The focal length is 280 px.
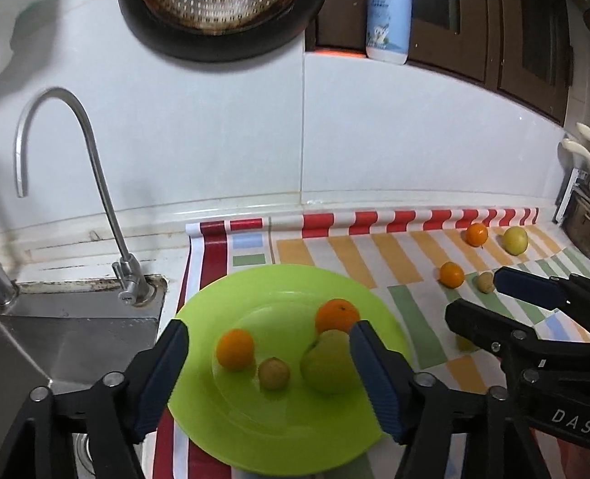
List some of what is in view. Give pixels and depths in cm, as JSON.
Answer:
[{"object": "round lime-green plastic plate", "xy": [226, 443], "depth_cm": 15.5}]

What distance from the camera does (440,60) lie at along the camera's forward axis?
1.160ft

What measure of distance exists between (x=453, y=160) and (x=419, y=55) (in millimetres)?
180

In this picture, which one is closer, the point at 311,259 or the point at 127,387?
the point at 127,387

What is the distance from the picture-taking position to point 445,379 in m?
0.21

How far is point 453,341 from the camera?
25.2 cm

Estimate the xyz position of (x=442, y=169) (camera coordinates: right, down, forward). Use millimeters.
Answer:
(239, -113, 397)

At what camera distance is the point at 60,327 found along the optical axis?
25.2cm

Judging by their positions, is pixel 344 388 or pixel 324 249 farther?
pixel 324 249

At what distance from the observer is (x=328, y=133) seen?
0.34m

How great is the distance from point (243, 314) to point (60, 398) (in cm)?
21.9

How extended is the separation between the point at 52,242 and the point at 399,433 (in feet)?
1.60

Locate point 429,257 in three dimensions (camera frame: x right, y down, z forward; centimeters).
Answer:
(19.6, 2.4, 37.2)

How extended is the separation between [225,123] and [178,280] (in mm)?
199

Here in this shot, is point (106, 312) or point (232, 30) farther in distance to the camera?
point (106, 312)

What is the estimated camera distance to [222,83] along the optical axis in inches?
10.89

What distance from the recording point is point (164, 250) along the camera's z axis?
362 millimetres

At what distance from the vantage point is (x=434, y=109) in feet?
1.11
